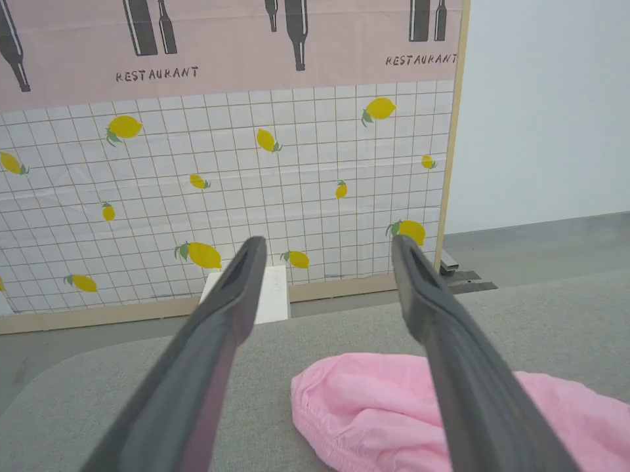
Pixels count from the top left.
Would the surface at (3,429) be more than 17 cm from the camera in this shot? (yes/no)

Yes

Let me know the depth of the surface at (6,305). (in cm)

From the look of it, the surface at (6,305) is 87.5 cm from the camera.

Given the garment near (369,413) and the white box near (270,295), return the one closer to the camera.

Comparing how far the garment near (369,413) and the white box near (270,295) are from the camera, the nearer is the garment.

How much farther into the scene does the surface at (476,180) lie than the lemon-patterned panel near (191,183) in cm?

The surface at (476,180) is farther from the camera than the lemon-patterned panel near (191,183) by 28.8 cm.

